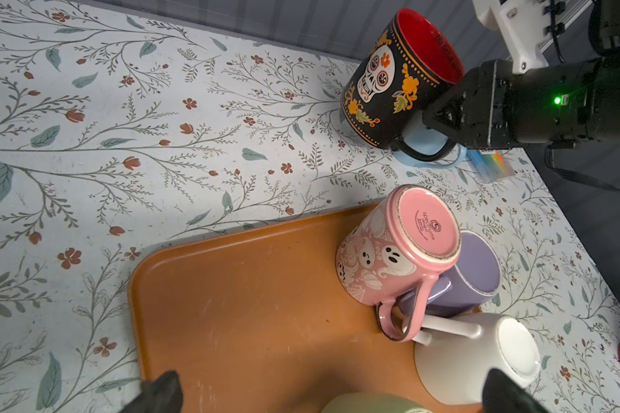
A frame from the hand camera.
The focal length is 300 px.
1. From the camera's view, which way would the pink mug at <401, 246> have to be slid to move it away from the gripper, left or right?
right
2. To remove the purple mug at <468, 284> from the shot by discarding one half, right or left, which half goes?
right
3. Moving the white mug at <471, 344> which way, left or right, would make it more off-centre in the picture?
right
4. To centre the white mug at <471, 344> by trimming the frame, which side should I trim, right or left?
left
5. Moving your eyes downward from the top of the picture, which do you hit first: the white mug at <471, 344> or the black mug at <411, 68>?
the black mug
